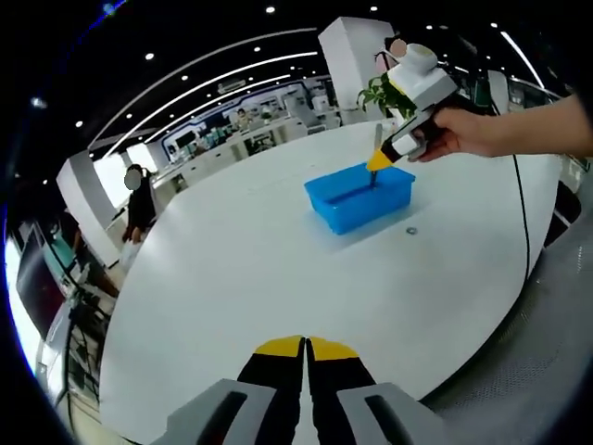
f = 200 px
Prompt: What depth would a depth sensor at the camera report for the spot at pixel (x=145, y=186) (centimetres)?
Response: 116.9 centimeters

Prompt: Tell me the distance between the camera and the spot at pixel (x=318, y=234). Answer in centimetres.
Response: 32.1 centimeters

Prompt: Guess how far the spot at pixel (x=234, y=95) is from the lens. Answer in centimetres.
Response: 378.8 centimeters

